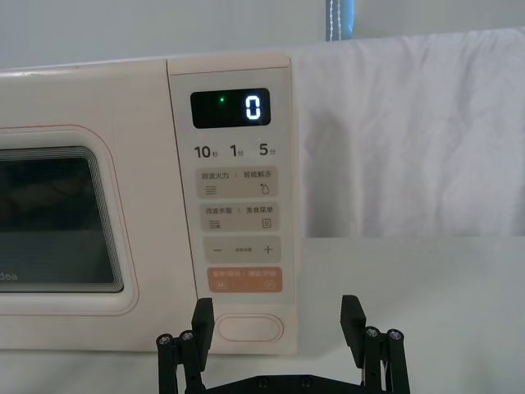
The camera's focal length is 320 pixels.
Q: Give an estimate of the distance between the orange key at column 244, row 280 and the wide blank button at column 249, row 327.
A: 4.6cm
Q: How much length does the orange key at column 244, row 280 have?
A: 5.9cm
